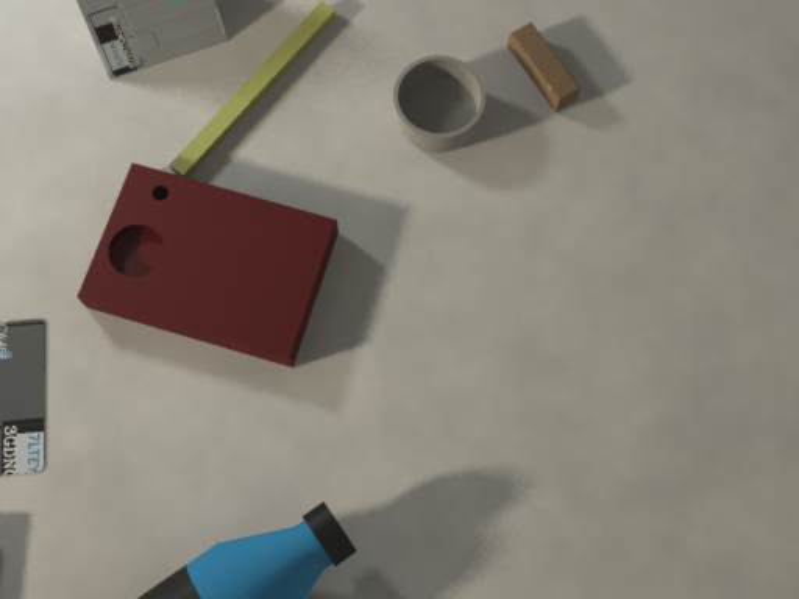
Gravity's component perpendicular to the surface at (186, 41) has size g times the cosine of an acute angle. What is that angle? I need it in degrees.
about 58 deg

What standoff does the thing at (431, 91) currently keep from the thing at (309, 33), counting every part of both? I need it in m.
about 0.064 m

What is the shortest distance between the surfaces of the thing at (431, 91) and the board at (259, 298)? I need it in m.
about 0.068 m

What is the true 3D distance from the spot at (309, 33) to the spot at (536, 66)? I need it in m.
about 0.138 m

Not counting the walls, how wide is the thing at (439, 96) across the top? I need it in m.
about 0.048 m

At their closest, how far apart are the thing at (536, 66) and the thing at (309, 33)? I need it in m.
about 0.107 m

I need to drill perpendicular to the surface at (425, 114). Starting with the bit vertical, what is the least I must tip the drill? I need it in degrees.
about 0 deg

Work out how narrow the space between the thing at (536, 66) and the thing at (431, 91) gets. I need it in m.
about 0.035 m

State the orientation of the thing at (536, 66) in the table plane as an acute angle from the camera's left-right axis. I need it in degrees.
about 59 deg

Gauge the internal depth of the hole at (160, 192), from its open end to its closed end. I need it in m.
about 0.017 m

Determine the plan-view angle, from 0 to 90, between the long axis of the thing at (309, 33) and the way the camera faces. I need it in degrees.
about 37 deg

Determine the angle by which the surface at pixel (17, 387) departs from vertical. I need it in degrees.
about 90 deg

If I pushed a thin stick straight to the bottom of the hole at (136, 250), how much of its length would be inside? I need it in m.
about 0.007 m

